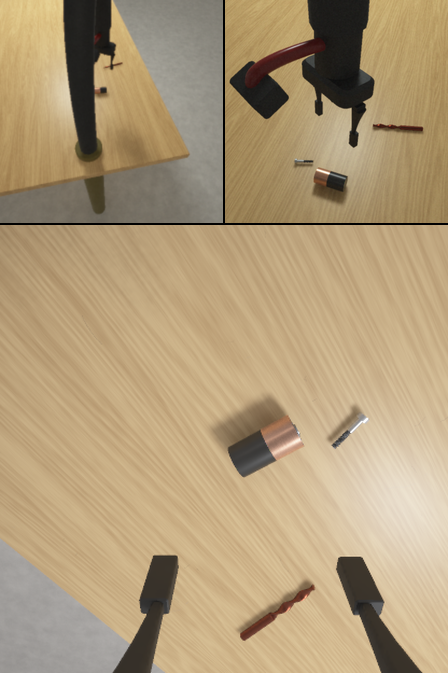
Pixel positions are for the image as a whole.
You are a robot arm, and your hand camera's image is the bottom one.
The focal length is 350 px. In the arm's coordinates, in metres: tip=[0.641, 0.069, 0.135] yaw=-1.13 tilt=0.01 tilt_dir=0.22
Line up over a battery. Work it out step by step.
Battery: at (265, 446)
Going straight down, the gripper lands at: (246, 443)
Gap right in the picture ≈ 0.012 m
Gap up in the picture ≈ 0.000 m
Picture right, in the arm's axes = (cos(yaw), sin(yaw)) = (cos(-1.13), sin(-1.13)) = (0.427, -0.904)
Picture up, in the arm's axes = (-sin(yaw), cos(yaw)) = (0.904, 0.427)
Move = gap right · picture right + gap up · picture up = 0.012 · (0.427, -0.904) + 0.000 · (0.904, 0.427) = (0.005, -0.011) m
Target = tip + move = (0.641, 0.069) + (0.005, -0.011) = (0.646, 0.058) m
Length of the move = √(0.005² + (-0.011)²) = 0.012 m
Lined up before the move (within 0.02 m)? 0.012 < 0.02, so yes
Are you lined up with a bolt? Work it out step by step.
Bolt: at (351, 428)
Going straight down, the gripper lands at: (246, 443)
Gap right in the picture ≈ 0.078 m
Gap up in the picture ≈ 0.008 m
Picture right, in the arm's axes = (cos(yaw), sin(yaw)) = (cos(-1.13), sin(-1.13)) = (0.427, -0.904)
Picture up, in the arm's axes = (-sin(yaw), cos(yaw)) = (0.904, 0.427)
Move = gap right · picture right + gap up · picture up = 0.078 · (0.427, -0.904) + 0.008 · (0.904, 0.427) = (0.041, -0.067) m
Target = tip + move = (0.641, 0.069) + (0.041, -0.067) = (0.682, 0.002) m
Length of the move = √(0.041² + (-0.067)²) = 0.079 m
Lined up (within 0.02 m)? 0.079 ≥ 0.02, so no
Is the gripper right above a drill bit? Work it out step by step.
Drill bit: at (273, 615)
Going straight down, the gripper lands at: (246, 443)
Gap right in the picture ≈ 0.032 m
Gap up in the picture ≈ -0.185 m
Picture right, in the arm's axes = (cos(yaw), sin(yaw)) = (cos(-1.13), sin(-1.13)) = (0.427, -0.904)
Picture up, in the arm's axes = (-sin(yaw), cos(yaw)) = (0.904, 0.427)
Move = gap right · picture right + gap up · picture up = 0.032 · (0.427, -0.904) + (-0.185) · (0.904, 0.427) = (-0.154, -0.108) m
Target = tip + move = (0.641, 0.069) + (-0.154, -0.108) = (0.487, -0.039) m
Length of the move = √((-0.154)² + (-0.108)²) = 0.188 m
Lined up (within 0.02 m)? 0.188 ≥ 0.02, so no
